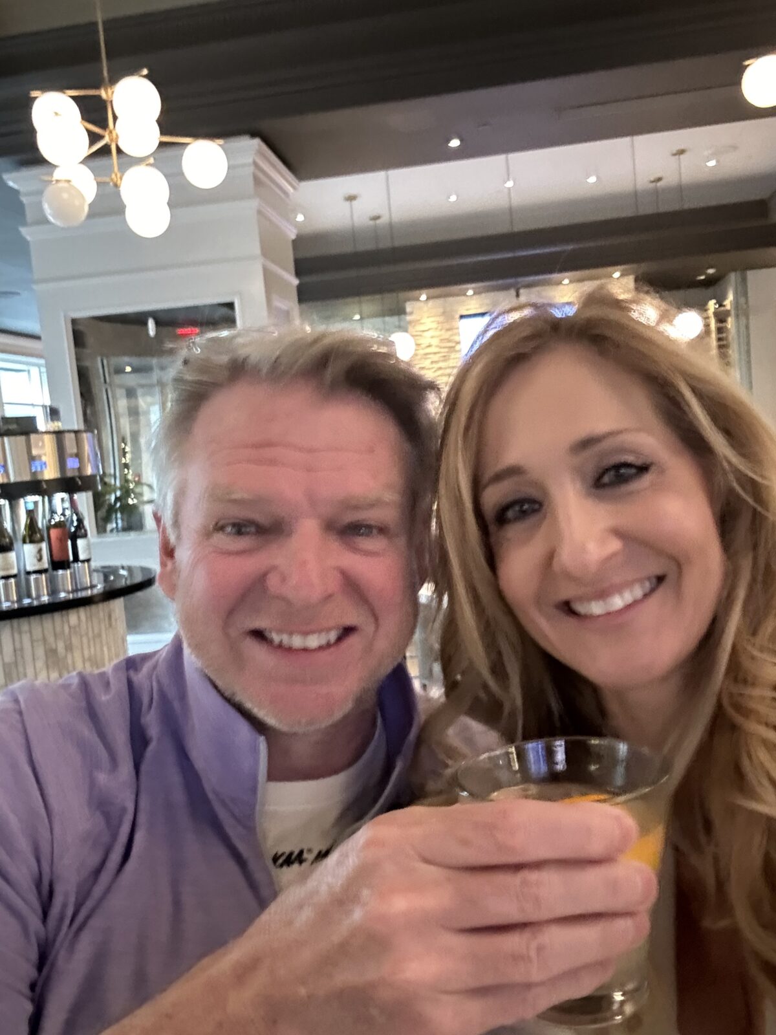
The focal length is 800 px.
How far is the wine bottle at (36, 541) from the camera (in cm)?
306.8
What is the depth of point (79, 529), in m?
3.24
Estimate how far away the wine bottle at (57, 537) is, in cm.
315.6
